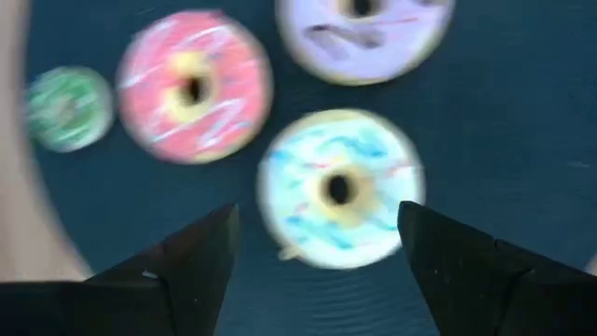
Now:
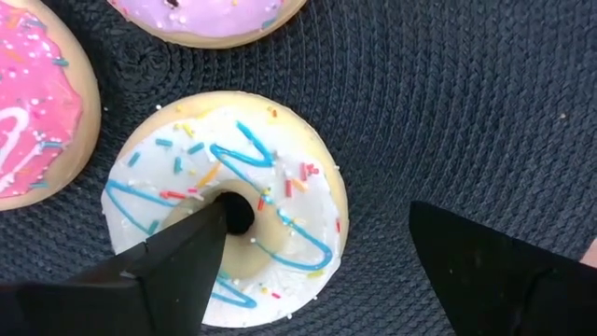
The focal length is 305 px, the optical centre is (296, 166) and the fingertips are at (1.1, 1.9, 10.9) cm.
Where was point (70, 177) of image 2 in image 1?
[242, 147]
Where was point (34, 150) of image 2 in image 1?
[237, 125]
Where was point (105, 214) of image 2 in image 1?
[262, 171]
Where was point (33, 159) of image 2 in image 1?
[234, 130]
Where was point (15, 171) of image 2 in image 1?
[223, 135]
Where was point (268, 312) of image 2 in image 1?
[360, 255]
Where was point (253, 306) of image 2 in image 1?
[350, 249]
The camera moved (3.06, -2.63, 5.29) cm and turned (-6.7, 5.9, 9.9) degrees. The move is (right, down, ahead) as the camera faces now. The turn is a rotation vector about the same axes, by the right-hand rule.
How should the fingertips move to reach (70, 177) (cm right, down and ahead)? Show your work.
Match in image 1: (242, 147)
Lens distortion: small
Without the rotation = (242, 147) rotated by (6.7, -5.9, -9.9) degrees = (202, 123)
Shift in x = 202 - 70 = 132 px
Pixels from centre = 202 - 296 = -94 px
Depth = (focal length * move right - pixels from centre * move ahead) / shift = (305 * 3.06 - (-94) * 5.29) / 132 = (933.3 - (-497.26)) / 132 = 1430.56 / 132 = 10.8 cm
Right of the camera = (x - centre x) * depth / focal length = (70 - 296) * 10.8 / 305 = -8.0 cm
Down from the camera = (y - centre y) * depth / focal length = (177 - 166) * 10.8 / 305 = 0.4 cm
Offset = (right, down, depth) - fingertips = (-8.0, 0.4, 10.8) - (1.1, 1.9, 10.9) = (-9.1, -1.5, -0.1) cm
Between the fingers? no
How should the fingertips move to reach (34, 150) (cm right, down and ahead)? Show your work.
Match in image 1: (237, 125)
Lens distortion: small
Without the rotation = (237, 125) rotated by (6.7, -5.9, -9.9) degrees = (192, 101)
Shift in x = 192 - 34 = 158 px
Pixels from centre = 192 - 296 = -104 px
Depth = (focal length * move right - pixels from centre * move ahead) / shift = (305 * 3.06 - (-104) * 5.29) / 158 = (933.3 - (-550.16)) / 158 = 1483.46 / 158 = 9.4 cm
Right of the camera ~ -8.2 cm
Down from the camera ~ -0.5 cm
Offset = (right, down, depth) - fingertips = (-8.2, -0.5, 9.4) - (1.1, 1.9, 10.9) = (-9.3, -2.4, -1.5) cm
Between the fingers? no
